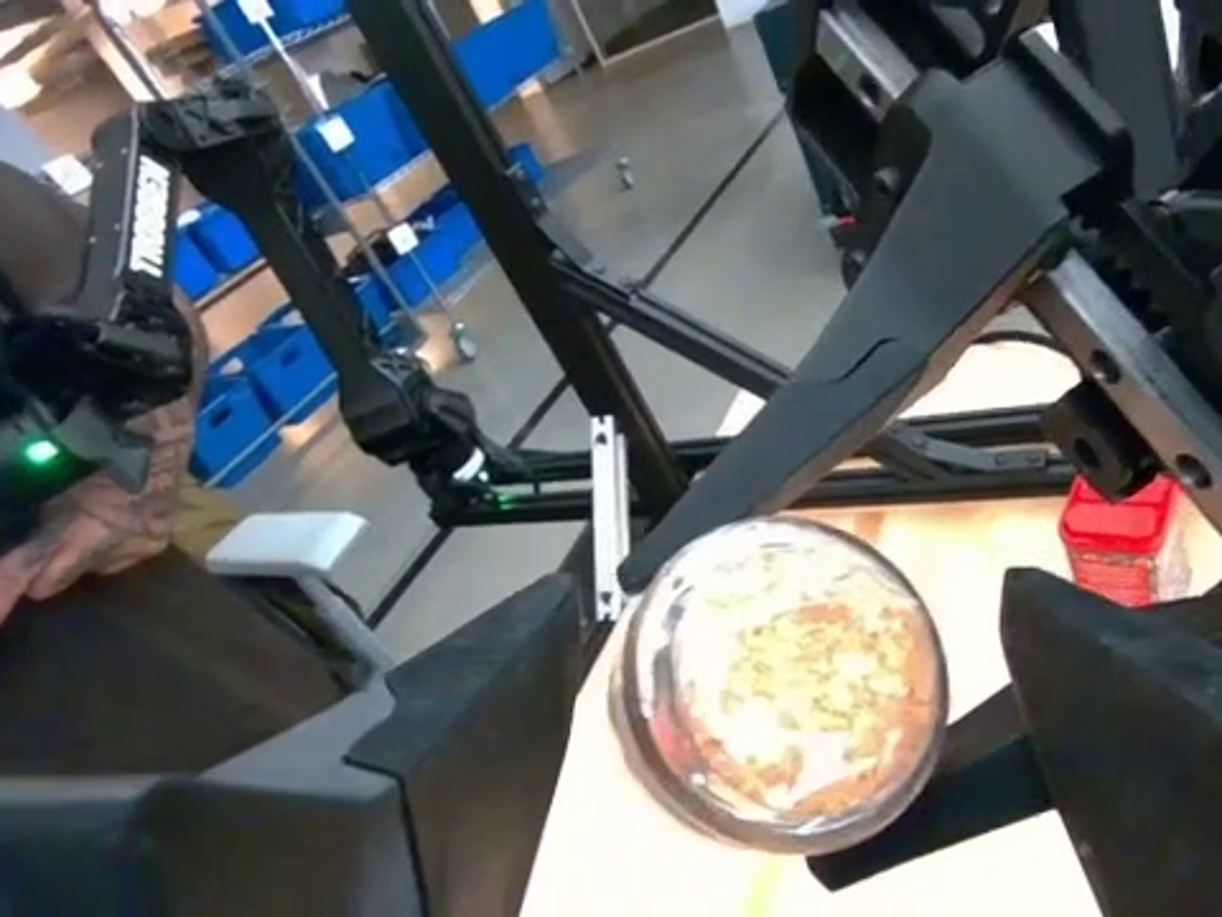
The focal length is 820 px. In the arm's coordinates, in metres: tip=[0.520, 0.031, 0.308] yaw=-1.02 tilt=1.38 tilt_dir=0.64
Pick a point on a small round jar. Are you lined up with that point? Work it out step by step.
Small round jar: pixel (780, 673)
Spot straight below the gripper: (792, 598)
Error right in the image ~ 0.003 m
Error up in the image ~ -0.026 m
Image right, in the arm's axes = (cos(yaw), sin(yaw)) = (cos(-1.02), sin(-1.02)) = (0.523, -0.852)
Image up, in the arm's axes = (-sin(yaw), cos(yaw)) = (0.852, 0.523)
Move = error right * image right + error up * image up = 0.003 * (0.523, -0.852) + (-0.026) * (0.852, 0.523) = (-0.021, -0.016) m
Goal = tip + move = (0.520, 0.031) + (-0.021, -0.016) = (0.499, 0.015) m
Distance to move = sqrt((-0.021)**2 + (-0.016)**2) = 0.026 m
Lined up (within 0.02 m)? 0.026 >= 0.02, so no
